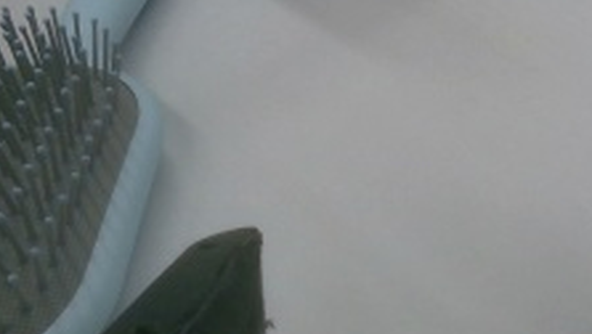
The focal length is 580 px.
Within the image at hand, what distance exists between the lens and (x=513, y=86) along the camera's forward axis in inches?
8.36

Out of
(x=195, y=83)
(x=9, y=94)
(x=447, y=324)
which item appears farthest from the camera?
(x=195, y=83)

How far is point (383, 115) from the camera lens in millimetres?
205

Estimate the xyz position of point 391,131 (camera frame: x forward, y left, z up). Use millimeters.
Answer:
(199, -33, 12)

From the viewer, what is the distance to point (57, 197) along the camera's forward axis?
15.4 cm

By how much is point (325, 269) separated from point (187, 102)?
8.9 cm

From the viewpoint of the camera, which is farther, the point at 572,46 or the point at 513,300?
the point at 572,46

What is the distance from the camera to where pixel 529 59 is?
8.84 inches

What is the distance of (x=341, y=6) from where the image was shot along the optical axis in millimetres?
259

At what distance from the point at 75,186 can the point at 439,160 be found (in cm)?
10.6

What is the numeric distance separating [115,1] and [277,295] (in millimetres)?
141

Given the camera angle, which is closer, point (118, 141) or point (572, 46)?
point (118, 141)

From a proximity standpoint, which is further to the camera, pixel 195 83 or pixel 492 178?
pixel 195 83

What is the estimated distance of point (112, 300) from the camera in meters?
0.152

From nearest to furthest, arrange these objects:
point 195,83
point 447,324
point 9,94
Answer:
1. point 447,324
2. point 9,94
3. point 195,83

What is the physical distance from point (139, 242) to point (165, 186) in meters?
0.022

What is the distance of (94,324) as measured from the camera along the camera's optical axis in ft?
0.468

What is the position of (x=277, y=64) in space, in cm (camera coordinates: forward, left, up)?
(23.0, 0.6, 3.9)

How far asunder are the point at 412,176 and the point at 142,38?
12.8 centimetres

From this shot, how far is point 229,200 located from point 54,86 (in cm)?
5.6

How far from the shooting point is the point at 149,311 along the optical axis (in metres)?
0.072

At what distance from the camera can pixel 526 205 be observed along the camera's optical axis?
0.560ft

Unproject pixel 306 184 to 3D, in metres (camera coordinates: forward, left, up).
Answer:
(0.184, -0.004, -0.006)
